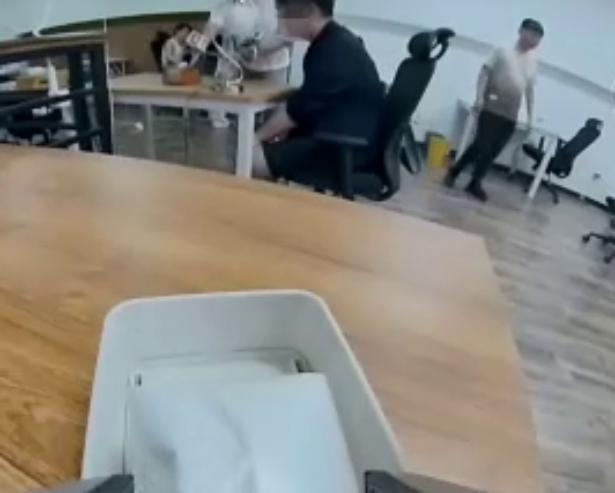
What's the z-distance of the white rectangular plastic container at pixel <206, 322> from the camera? Round it.
roughly 0.20 meters

I'm trying to tell which is farther from the camera, the spot at <250, 327> or the spot at <435, 128>.
the spot at <435, 128>

How far do you reckon the tape measure at pixel <243, 253> is from the spot at <306, 105>? Round it.
no tape measure in this image

